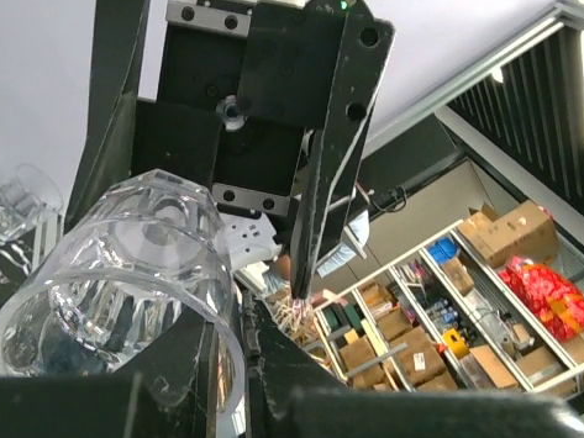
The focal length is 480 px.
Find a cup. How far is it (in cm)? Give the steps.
Pixel: (27, 200)
Endpoints: (0, 188), (36, 224)
Apparent size = sqrt((36 - 0)**2 + (224 - 188)**2) = 51 px
Actual size ~ 7.3 cm
Depth = focal length * actual size / apparent size = 480 * 7.3 / 51 = 68.7 cm
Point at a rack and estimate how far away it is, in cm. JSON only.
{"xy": [482, 272], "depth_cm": 397.4}
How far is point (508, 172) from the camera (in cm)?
429.7
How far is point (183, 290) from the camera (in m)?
0.118
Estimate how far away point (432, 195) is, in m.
4.679
